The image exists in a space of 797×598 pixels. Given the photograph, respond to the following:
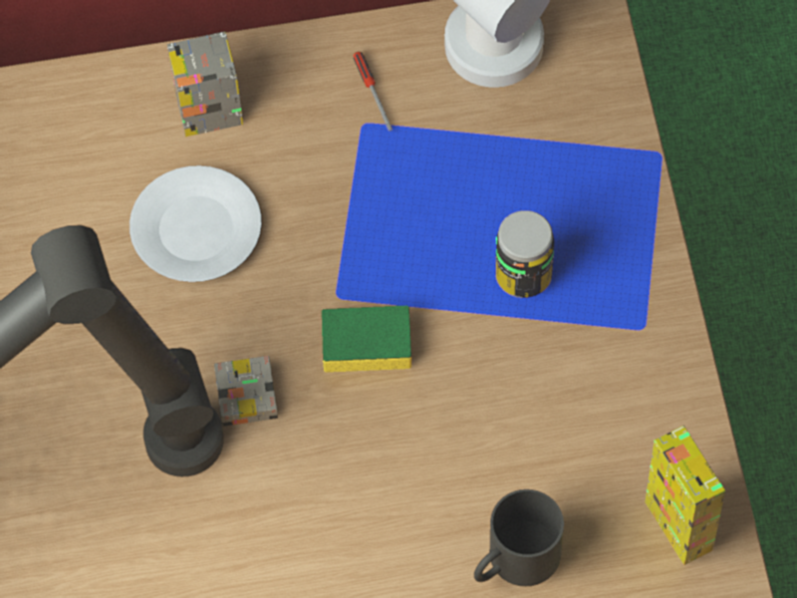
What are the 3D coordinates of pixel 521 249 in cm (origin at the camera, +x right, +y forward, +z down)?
(14.8, 340.9, -5.9)

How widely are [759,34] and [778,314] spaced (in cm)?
51.3

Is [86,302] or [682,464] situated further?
[682,464]

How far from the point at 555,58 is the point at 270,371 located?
1.908 ft

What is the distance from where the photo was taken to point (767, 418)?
14.168 feet

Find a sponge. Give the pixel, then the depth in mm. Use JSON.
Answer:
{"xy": [366, 338], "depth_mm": 3439}

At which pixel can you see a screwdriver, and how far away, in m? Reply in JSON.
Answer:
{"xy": [370, 82], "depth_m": 3.631}

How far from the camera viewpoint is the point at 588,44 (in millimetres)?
3667

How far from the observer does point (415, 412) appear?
343.4 cm

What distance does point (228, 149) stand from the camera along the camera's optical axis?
141.95 inches

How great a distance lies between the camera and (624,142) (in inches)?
141.73

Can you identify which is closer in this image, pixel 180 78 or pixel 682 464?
pixel 682 464

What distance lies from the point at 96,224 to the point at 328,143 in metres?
0.313

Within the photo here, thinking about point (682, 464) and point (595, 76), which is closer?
point (682, 464)

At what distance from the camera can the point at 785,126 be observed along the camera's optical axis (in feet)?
14.932

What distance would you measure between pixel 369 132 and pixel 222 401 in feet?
1.402

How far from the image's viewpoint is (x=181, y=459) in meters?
3.373

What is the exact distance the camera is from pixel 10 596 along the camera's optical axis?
10.943 feet

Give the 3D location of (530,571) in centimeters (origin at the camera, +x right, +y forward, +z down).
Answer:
(15.3, 328.6, 31.6)
